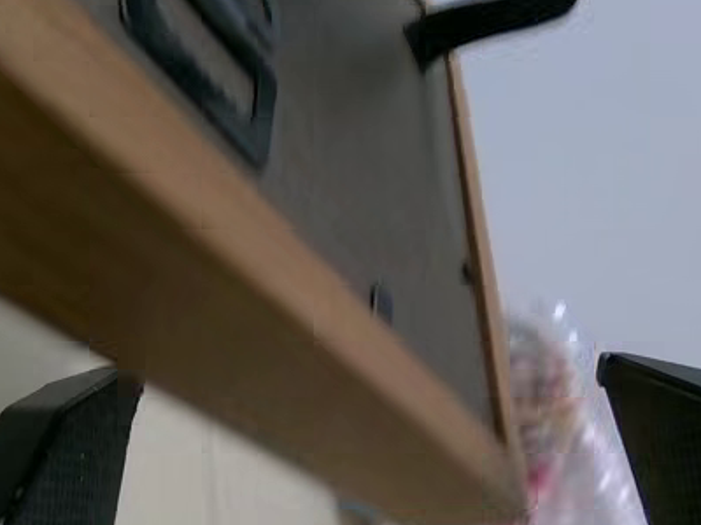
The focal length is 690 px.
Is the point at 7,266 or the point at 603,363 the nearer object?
the point at 7,266

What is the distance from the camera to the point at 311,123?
4.53 inches

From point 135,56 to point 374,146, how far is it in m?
0.073

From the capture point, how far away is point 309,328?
0.074 m

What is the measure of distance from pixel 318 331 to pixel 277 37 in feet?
0.201

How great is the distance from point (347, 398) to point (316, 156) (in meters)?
0.043

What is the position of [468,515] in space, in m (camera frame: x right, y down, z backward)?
(0.020, 0.043, -0.115)

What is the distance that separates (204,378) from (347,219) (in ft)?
0.137

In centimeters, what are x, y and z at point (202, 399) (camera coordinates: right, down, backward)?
(-1.8, 1.7, -8.3)

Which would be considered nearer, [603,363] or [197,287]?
[197,287]

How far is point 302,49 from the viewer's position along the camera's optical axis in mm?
125

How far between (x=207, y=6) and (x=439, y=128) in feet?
0.391

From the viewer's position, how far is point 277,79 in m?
0.109

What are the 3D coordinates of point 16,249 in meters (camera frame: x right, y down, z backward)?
(-0.031, -0.001, -0.062)

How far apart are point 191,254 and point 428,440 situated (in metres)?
0.048

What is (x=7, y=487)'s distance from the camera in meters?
0.061

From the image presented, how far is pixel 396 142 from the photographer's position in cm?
16.2

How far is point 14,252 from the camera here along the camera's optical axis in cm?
6.2

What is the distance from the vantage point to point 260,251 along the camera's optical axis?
7.0 centimetres

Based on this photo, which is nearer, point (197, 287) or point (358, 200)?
point (197, 287)

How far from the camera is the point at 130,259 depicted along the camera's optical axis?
0.064m
